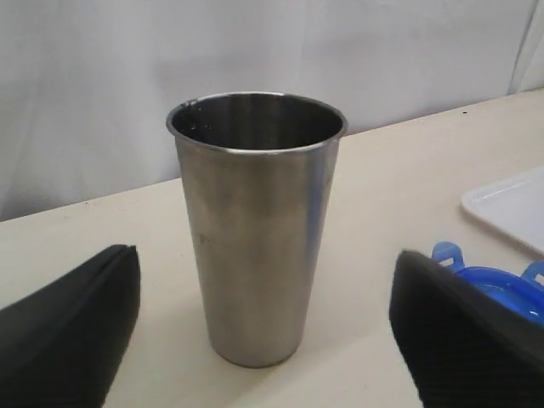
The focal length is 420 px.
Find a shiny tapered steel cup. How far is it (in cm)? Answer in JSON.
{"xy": [255, 229], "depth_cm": 19.2}
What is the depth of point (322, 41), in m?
0.50
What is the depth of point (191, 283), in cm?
31.6
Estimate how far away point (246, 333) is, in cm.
23.5
